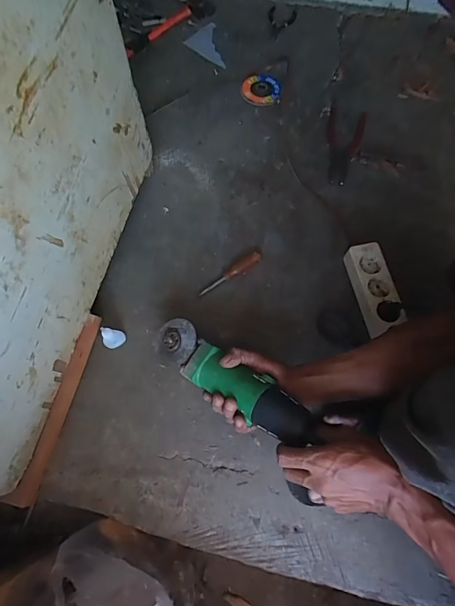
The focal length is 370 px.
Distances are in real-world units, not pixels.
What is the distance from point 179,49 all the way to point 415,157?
1.887ft

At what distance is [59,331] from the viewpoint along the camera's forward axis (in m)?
0.536

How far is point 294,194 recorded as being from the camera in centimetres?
74.7

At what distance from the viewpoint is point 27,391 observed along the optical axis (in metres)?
0.497

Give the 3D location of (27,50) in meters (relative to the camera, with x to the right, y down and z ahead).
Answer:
(-0.184, -0.233, 0.345)

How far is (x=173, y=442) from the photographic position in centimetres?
58.9

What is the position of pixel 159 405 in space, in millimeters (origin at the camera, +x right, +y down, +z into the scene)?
(-111, 167, 608)

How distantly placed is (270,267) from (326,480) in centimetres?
38.6

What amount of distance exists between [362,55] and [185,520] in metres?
1.031

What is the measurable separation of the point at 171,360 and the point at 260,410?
15.3 cm

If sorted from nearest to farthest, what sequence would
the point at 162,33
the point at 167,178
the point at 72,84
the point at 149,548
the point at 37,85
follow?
1. the point at 37,85
2. the point at 72,84
3. the point at 149,548
4. the point at 167,178
5. the point at 162,33

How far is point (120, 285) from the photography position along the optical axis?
67.4 centimetres

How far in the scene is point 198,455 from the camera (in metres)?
0.582

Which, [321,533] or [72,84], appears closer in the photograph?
[72,84]

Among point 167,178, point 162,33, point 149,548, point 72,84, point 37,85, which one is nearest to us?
point 37,85

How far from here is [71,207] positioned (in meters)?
0.485

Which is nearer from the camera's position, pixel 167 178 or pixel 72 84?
pixel 72 84

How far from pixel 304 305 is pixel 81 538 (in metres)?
0.499

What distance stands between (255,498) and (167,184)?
1.939ft

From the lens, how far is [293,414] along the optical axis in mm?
469

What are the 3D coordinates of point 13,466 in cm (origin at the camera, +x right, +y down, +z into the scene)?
(-29.4, 22.4, 51.3)

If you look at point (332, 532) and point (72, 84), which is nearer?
point (72, 84)

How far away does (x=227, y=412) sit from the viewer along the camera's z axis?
499mm
